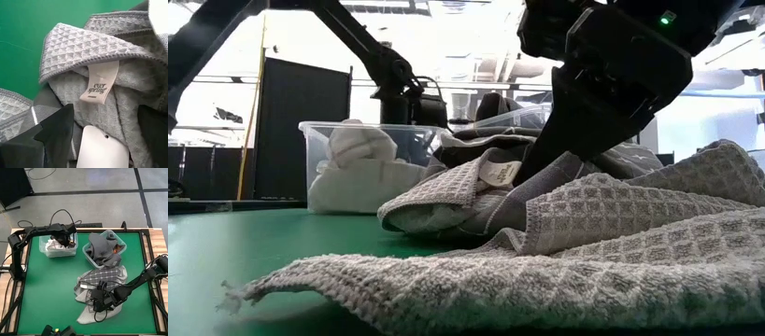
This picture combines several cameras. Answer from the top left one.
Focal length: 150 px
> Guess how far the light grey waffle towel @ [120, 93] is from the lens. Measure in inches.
Depth: 4.3 inches.
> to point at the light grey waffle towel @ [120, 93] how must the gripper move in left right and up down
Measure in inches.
Move 0.3 inches to the right and 0.4 inches up to align with the light grey waffle towel @ [120, 93].
